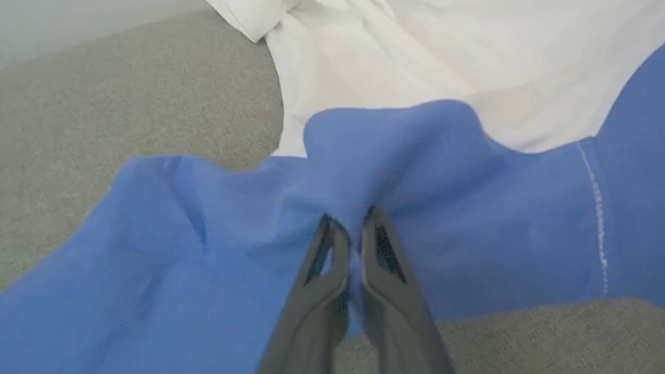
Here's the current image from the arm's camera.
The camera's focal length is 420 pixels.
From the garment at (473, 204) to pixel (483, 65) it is 18.5 centimetres.
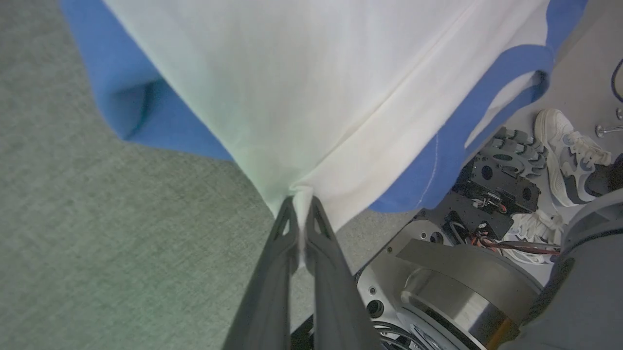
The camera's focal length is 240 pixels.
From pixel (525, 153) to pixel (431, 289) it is 31.4 centimetres.
